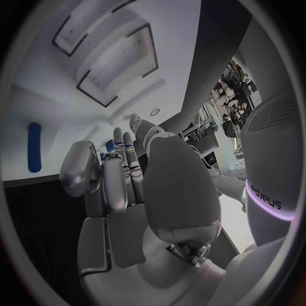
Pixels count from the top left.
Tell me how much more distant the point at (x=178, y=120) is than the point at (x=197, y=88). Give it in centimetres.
18.0

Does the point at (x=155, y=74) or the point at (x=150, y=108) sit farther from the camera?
point at (x=150, y=108)

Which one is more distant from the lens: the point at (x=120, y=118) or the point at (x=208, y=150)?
point at (x=208, y=150)

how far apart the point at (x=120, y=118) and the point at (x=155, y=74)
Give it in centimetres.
8.3

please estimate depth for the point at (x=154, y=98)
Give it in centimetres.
14.0

